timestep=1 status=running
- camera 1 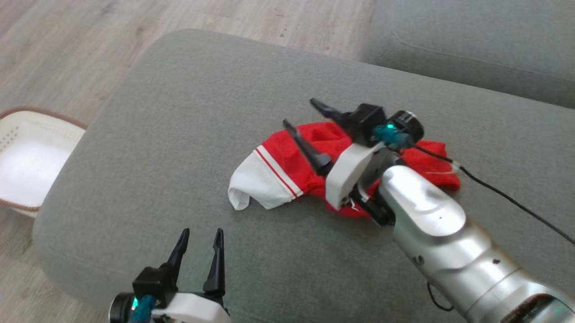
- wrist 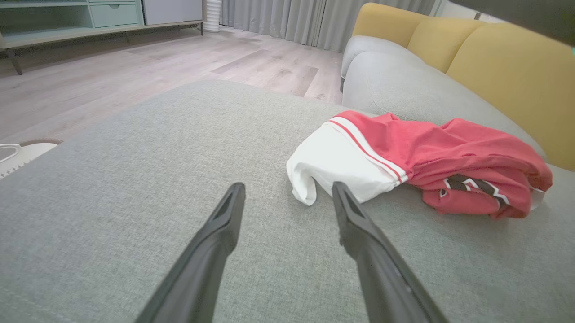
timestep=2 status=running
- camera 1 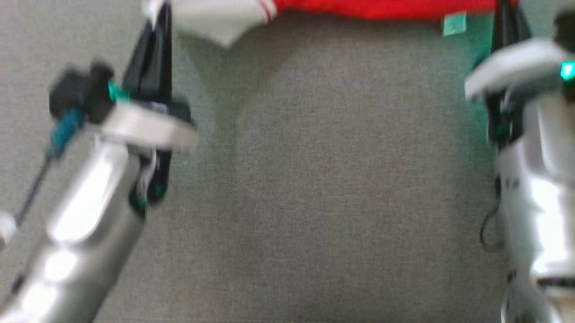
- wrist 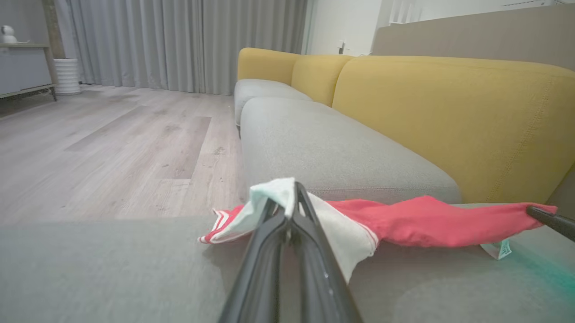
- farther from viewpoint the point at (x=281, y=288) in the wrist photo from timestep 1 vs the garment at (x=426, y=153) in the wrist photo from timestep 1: the garment at (x=426, y=153) in the wrist photo from timestep 1
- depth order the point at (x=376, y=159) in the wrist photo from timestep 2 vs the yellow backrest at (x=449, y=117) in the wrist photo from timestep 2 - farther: the yellow backrest at (x=449, y=117) in the wrist photo from timestep 2
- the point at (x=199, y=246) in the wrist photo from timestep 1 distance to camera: 7.0 cm
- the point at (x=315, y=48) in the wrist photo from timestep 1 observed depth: 333.5 cm
